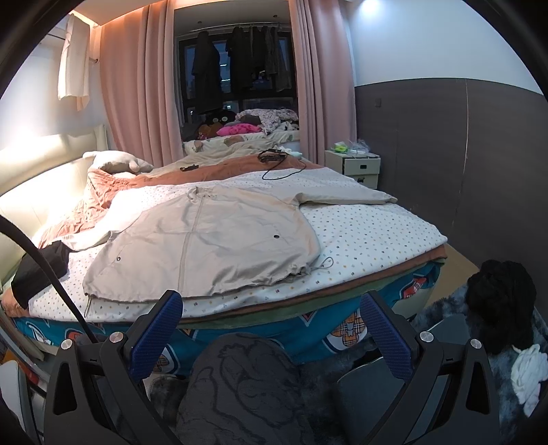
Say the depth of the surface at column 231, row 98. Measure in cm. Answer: Somewhere near 234.9 centimetres.
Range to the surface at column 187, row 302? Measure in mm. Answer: 400 millimetres.
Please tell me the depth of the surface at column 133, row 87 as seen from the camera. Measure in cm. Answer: The camera is 136.7 centimetres from the surface at column 133, row 87.
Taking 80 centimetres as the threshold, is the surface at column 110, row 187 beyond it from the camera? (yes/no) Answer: yes
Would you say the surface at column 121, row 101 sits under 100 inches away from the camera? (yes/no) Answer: yes
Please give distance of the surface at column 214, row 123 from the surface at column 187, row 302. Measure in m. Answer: roughly 2.334 metres
